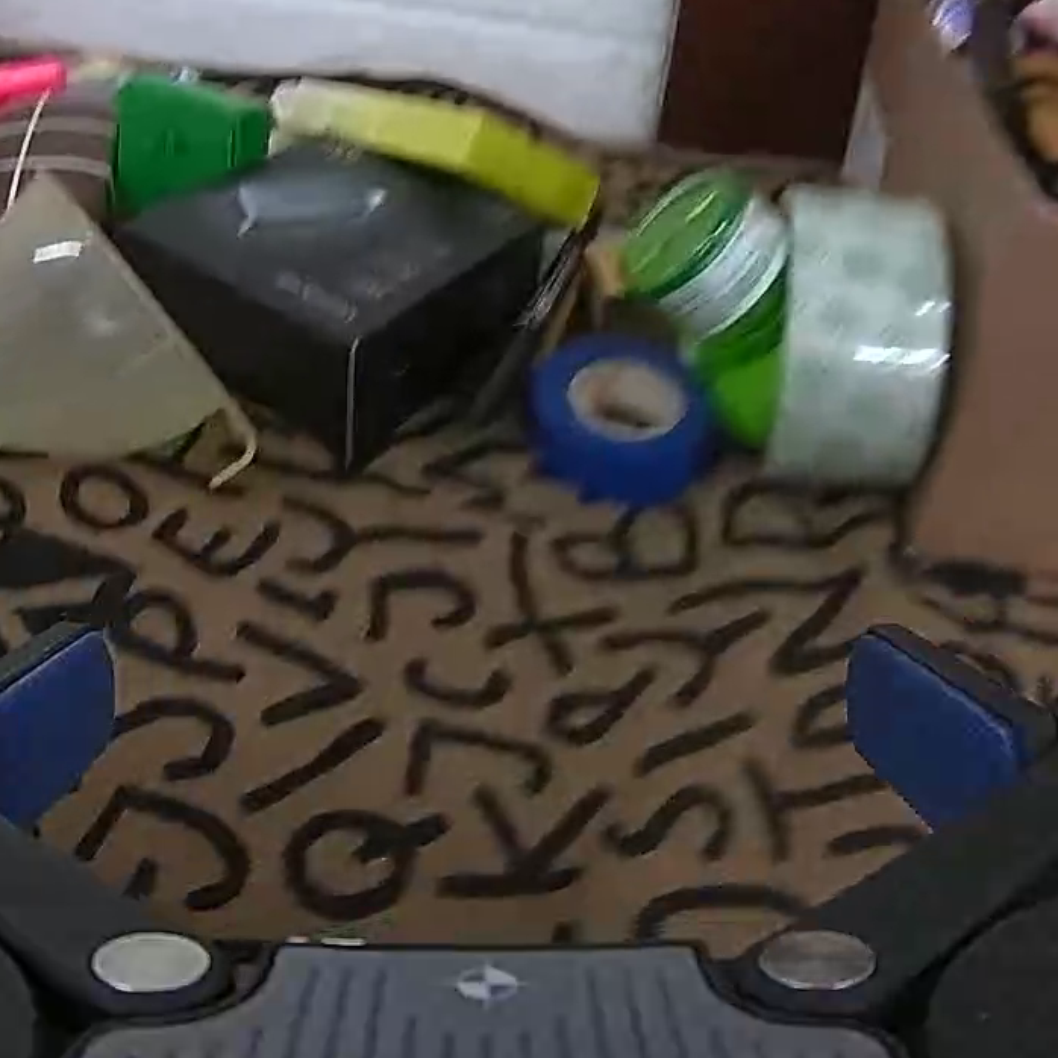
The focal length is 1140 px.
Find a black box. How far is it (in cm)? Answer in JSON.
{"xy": [335, 275], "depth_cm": 33.6}
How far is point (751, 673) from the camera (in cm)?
28.2
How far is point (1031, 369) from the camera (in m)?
0.278
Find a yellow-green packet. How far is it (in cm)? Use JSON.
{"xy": [441, 138], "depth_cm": 38.5}
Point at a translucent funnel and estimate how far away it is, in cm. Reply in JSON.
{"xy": [70, 335], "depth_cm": 28.8}
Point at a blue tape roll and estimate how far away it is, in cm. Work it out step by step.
Position in the image: (616, 419)
Endpoints: (529, 431), (706, 407)
Apparent span = √((706 − 529)² + (431 − 407)²) = 179 px
Physical span ≈ 5.6 cm
Depth = focal length × physical span ÷ apparent span = 1140 × 5.6 ÷ 179 = 35.7 cm
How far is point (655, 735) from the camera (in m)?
0.265
